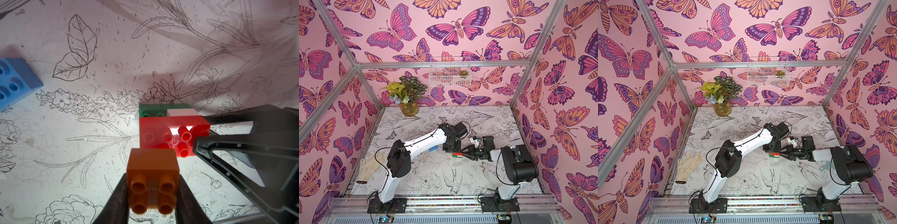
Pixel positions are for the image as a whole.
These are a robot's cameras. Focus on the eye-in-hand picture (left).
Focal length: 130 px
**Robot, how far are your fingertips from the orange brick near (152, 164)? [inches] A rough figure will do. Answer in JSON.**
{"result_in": 1}

